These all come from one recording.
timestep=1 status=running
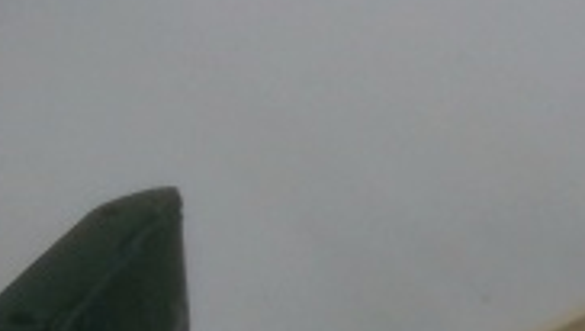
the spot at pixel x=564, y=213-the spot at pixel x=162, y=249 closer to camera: The spot at pixel x=162, y=249.
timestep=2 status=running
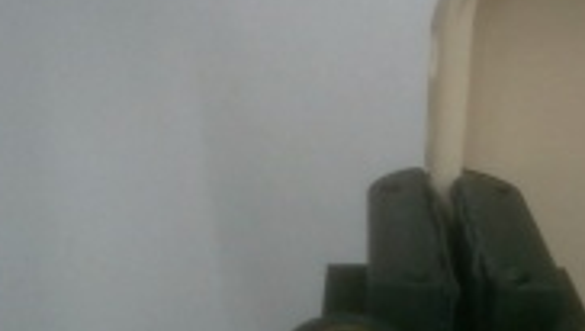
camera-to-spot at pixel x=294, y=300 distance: 173 millimetres.
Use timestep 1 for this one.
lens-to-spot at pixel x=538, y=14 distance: 287 millimetres.
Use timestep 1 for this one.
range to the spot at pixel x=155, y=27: 297 millimetres.
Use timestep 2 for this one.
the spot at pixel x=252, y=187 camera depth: 183 millimetres.
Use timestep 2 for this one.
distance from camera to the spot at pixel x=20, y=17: 195 millimetres.
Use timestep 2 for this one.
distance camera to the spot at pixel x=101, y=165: 182 millimetres.
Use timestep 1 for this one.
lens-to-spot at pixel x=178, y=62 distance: 282 millimetres.
